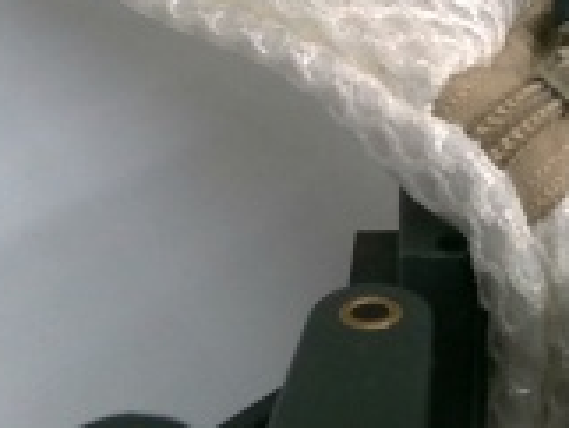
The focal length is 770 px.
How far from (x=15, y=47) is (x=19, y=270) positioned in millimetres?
38

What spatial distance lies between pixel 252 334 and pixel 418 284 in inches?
2.04

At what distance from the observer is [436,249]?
0.254 ft

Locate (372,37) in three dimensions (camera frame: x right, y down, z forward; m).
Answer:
(0.009, -0.019, 0.081)

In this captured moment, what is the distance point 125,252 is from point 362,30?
0.193 ft

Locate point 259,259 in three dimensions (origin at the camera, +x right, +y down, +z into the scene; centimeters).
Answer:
(-0.4, 0.7, 13.0)

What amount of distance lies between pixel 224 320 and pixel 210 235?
0.56 inches

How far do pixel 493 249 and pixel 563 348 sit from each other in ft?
0.040

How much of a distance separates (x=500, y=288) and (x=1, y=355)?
0.071 m

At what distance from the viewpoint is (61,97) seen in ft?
0.426

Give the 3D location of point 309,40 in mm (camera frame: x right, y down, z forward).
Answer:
(3, -19, 82)

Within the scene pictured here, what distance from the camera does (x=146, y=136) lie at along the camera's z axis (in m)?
0.132

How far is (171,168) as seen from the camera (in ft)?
0.431

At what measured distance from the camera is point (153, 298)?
0.402 ft

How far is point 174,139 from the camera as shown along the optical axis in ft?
0.439

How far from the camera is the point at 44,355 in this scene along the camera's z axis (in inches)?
4.51

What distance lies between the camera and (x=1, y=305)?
0.115 meters

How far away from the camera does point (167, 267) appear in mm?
125
